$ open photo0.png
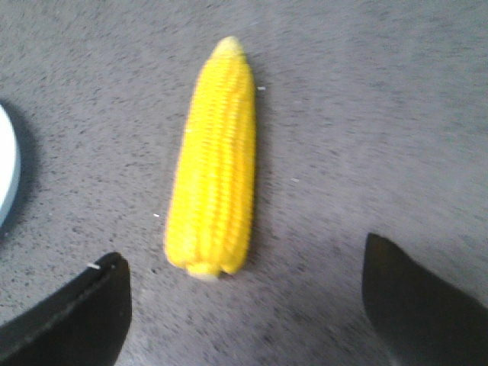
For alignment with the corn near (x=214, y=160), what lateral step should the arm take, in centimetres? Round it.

left: 2 cm

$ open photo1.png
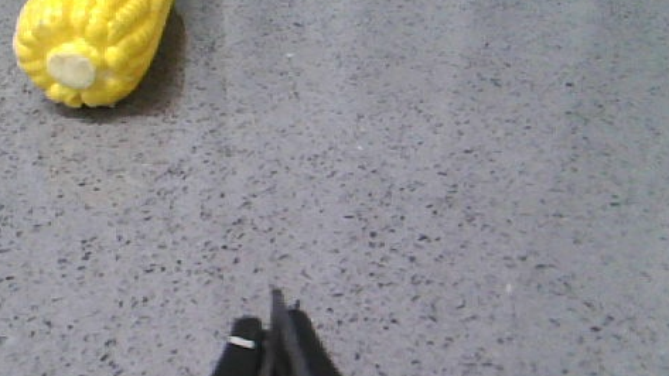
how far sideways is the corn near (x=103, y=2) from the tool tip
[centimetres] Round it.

left: 6 cm

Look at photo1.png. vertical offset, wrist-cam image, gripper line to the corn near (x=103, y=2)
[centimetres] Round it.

up: 4 cm

